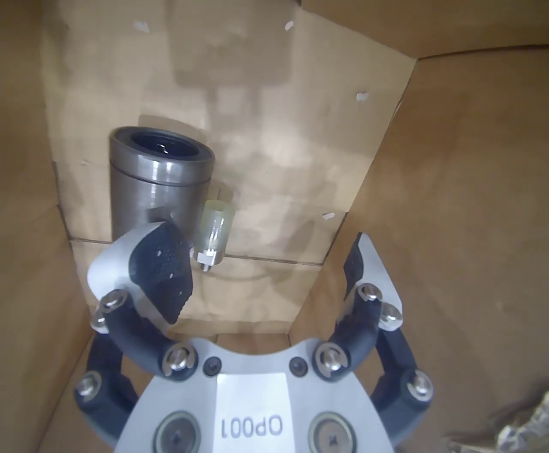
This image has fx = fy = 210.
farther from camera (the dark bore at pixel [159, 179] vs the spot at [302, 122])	The spot at [302, 122].
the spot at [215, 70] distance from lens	11.6 cm.
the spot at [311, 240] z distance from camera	18.7 cm.
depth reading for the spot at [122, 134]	9.8 cm.
